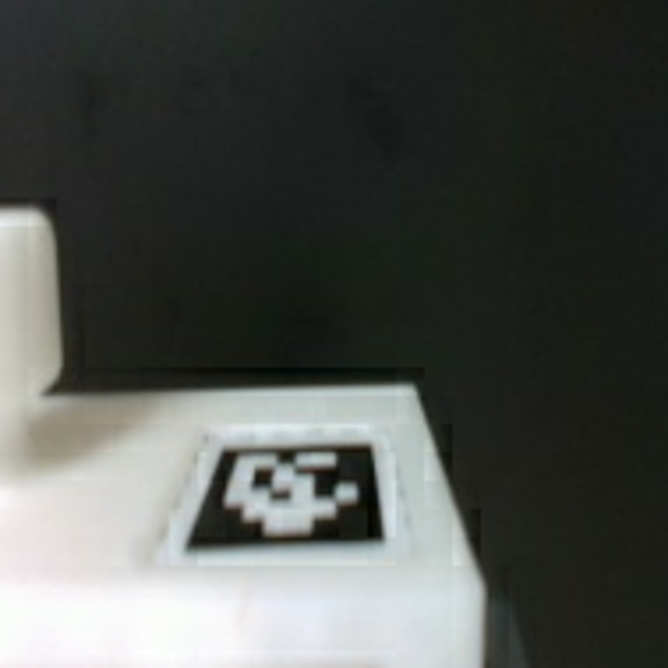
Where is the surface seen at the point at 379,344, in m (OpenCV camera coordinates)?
(0.011, 0.001, 0.139)

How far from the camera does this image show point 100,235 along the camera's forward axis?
133 mm

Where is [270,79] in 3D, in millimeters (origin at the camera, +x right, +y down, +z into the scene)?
(-15, -33, 129)

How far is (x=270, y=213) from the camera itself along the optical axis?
0.133 meters

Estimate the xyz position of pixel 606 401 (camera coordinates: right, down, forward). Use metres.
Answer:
(0.070, 0.010, 0.143)

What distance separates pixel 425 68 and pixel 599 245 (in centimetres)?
5.0

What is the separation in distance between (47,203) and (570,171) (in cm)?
12.4

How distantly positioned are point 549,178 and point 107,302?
0.108 m

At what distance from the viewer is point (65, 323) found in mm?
136

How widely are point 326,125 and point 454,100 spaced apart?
3.0 cm

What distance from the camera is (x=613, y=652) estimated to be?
0.507 feet

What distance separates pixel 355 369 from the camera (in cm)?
14.0

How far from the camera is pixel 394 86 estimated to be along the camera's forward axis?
0.130 meters

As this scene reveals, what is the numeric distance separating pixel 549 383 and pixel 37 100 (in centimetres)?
12.8

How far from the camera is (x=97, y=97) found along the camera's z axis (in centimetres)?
12.8

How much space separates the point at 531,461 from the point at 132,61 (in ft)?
0.368

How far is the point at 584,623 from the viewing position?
0.153m

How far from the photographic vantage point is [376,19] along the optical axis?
12.8cm
